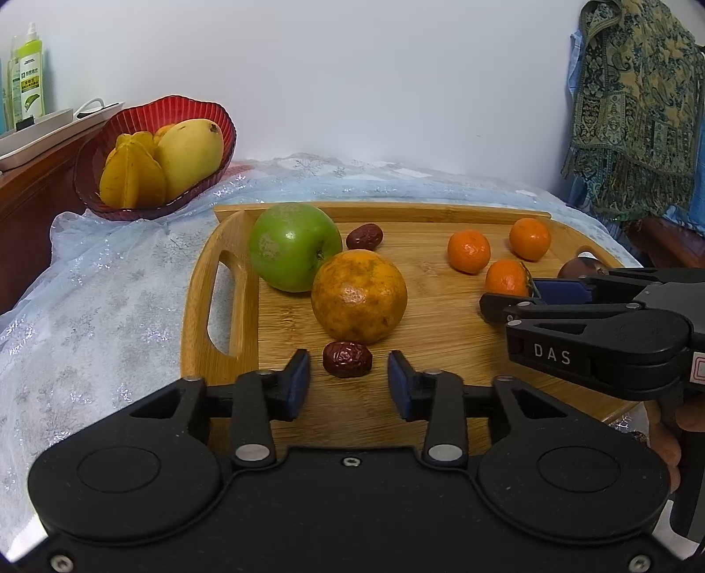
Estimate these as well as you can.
**If you crop this photo from the top edge downward, is the green apple the last of the two to be cut away, compared with the red date?
(A) yes
(B) no**
(B) no

**A graduated filter darkens the photo progressively toward its bottom edge. Which of the red date or the green apple gets darkened more?
(A) the red date
(B) the green apple**
(A) the red date

**Should the camera pan right to bring the wooden tray at (229, 247) to the centre of the shot?
(A) yes
(B) no**
(B) no

